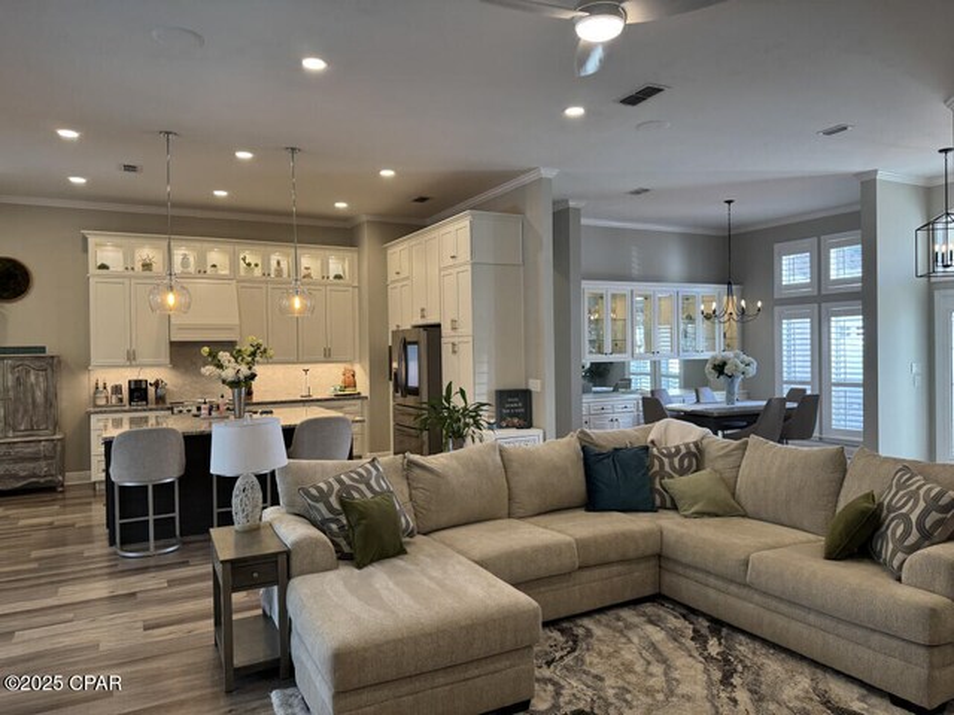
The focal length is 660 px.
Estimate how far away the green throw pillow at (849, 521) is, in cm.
322.5
